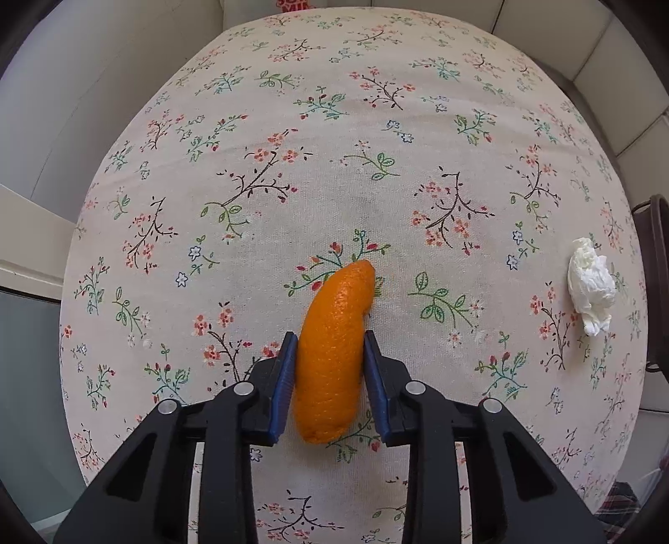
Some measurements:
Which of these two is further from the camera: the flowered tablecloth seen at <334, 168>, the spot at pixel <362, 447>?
The more distant is the flowered tablecloth seen at <334, 168>.
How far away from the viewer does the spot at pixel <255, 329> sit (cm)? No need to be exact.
It's roughly 13 centimetres from the lens.
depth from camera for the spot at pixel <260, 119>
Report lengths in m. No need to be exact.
Looks like 0.16 metres.
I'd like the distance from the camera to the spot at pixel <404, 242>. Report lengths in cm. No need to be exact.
Looks like 13 centimetres.
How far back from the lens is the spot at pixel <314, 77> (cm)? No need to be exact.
Somewhere near 16 centimetres.
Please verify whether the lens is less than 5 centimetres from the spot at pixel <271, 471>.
No.
